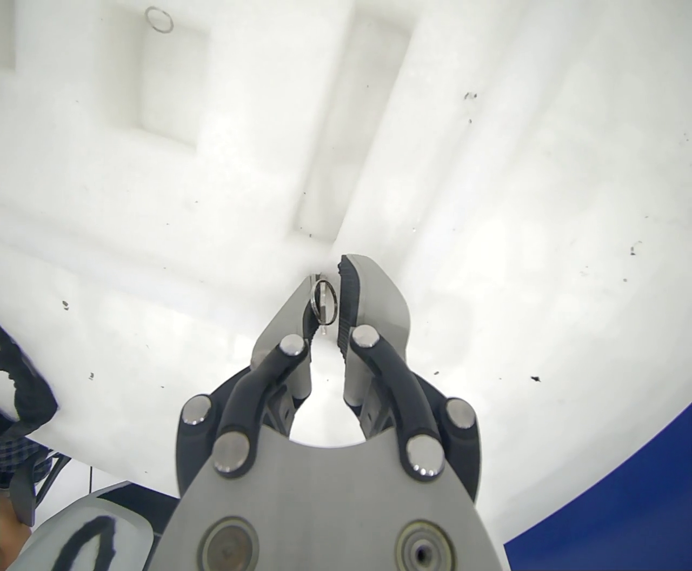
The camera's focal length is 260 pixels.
**Which is farther away in this picture, the point at (432,480) or the point at (362,328)?**
The point at (362,328).

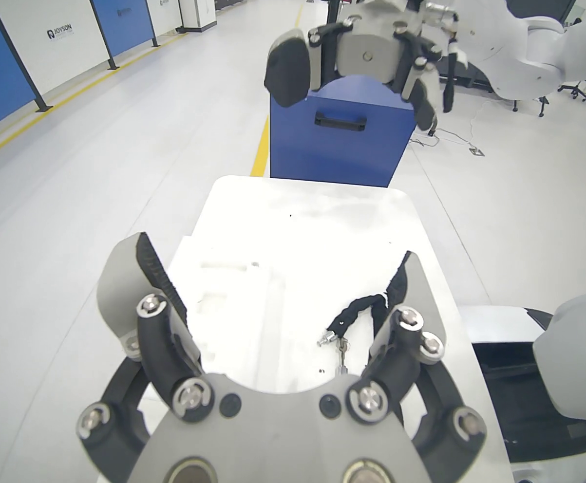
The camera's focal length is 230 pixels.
**Which is farther away in this picture, the blue cabinet at (335,141) or the point at (119,116)?**
The point at (119,116).

